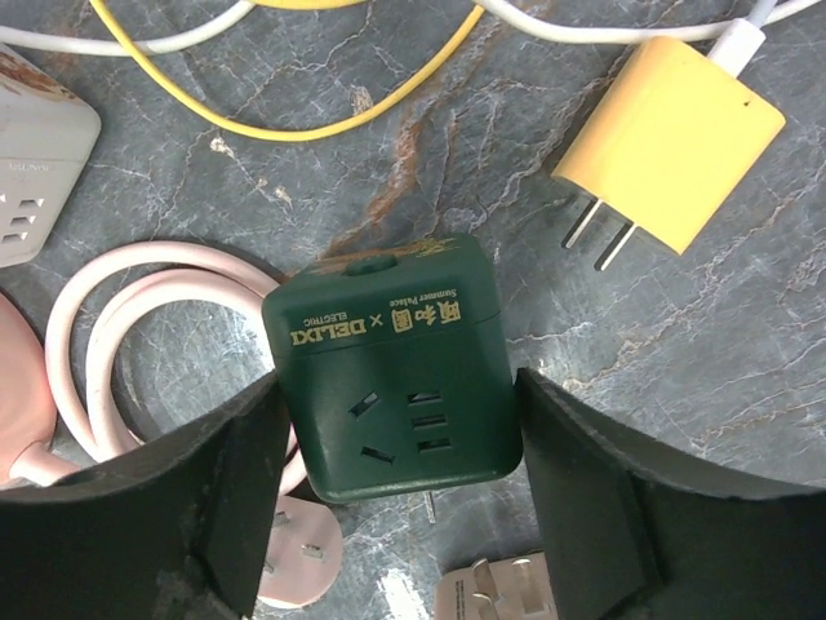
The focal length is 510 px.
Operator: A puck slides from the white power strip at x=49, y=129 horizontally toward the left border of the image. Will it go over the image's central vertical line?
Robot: No.
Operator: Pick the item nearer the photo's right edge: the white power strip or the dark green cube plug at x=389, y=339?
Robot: The dark green cube plug.
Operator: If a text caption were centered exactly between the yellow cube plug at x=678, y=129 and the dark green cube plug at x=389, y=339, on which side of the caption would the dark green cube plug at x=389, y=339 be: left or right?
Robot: Left.
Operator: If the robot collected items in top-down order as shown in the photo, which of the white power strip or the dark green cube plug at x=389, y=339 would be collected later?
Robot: The dark green cube plug.
